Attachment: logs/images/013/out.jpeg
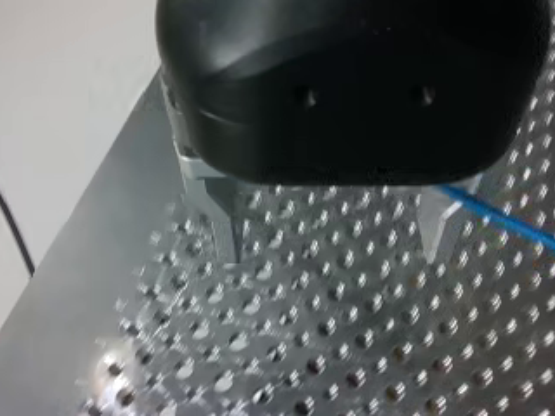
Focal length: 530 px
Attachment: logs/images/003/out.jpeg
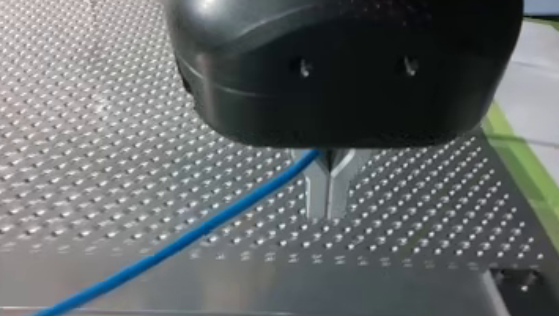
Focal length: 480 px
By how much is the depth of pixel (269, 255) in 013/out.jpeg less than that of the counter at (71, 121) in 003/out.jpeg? 8.3 inches
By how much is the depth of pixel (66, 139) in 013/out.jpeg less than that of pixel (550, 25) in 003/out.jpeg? 23.6 inches
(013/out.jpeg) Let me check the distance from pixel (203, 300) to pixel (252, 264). 1.3 inches
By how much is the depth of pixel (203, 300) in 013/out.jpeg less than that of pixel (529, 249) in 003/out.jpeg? 6.6 inches
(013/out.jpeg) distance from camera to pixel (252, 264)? 11.1 inches
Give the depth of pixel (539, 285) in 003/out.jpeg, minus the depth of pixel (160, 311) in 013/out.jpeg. 5.1 inches
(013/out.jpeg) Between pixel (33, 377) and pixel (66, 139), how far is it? 6.6 inches
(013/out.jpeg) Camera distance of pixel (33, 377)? 9.8 inches
